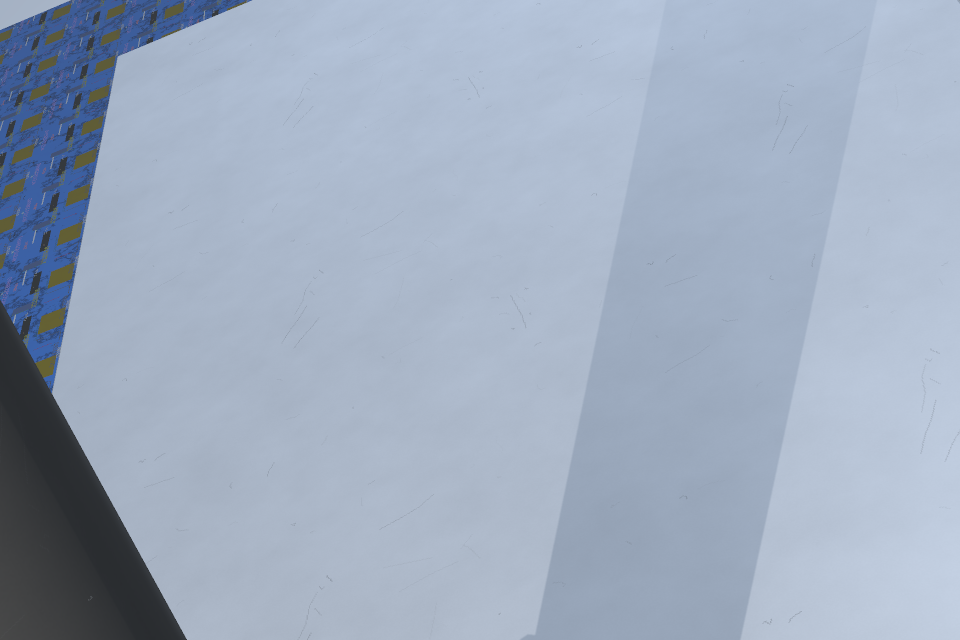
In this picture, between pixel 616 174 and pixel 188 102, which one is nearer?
pixel 616 174

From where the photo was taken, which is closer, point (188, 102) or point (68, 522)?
point (68, 522)

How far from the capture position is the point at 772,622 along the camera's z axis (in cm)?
82.2

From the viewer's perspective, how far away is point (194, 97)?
1.565 metres

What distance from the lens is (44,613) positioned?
0.420 metres

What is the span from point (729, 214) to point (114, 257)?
481 millimetres

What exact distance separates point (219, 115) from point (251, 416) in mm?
449

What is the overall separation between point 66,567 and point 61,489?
0.055 feet

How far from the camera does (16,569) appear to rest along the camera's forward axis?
16.31 inches

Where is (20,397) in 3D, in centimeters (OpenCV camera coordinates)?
(-9.8, 1.6, 41.7)

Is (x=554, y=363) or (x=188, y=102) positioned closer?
(x=554, y=363)

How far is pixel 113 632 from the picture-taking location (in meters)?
0.435

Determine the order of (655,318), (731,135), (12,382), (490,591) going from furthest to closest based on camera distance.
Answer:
(731,135)
(655,318)
(490,591)
(12,382)

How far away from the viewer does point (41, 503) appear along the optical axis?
0.418 meters

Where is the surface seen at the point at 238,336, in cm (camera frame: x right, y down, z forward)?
(-14.9, 1.0, 120.9)

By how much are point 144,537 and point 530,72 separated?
467mm

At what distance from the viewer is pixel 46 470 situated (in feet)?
1.379

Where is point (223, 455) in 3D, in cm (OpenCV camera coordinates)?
(-14.4, 7.6, 110.2)

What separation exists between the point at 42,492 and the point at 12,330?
0.036 m

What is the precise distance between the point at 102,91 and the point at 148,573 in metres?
3.663

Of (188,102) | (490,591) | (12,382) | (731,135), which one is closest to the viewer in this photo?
(12,382)

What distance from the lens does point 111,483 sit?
1124mm

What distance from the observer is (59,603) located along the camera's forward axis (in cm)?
42.3
